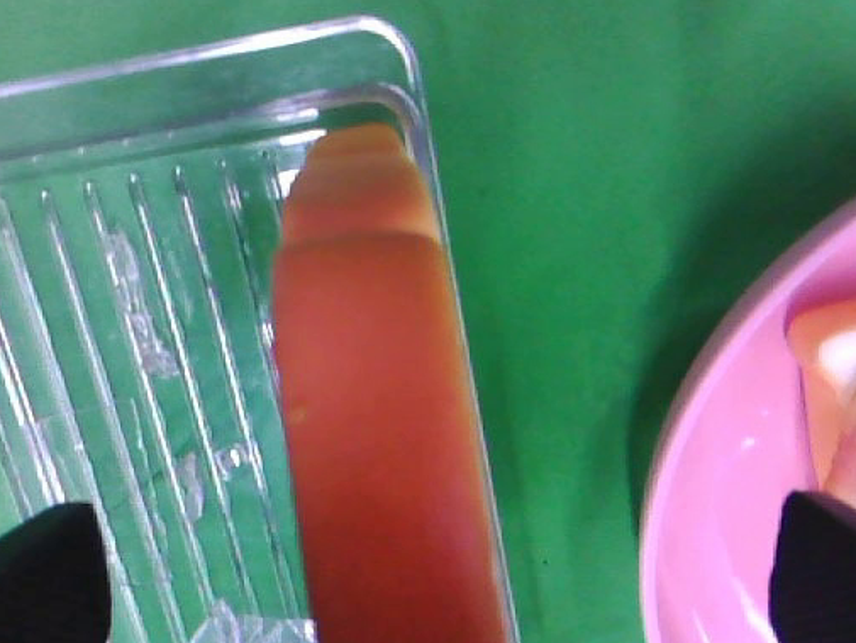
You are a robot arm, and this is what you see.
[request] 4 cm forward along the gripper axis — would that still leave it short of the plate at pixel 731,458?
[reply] Yes
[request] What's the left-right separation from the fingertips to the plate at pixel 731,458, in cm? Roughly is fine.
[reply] 8 cm right
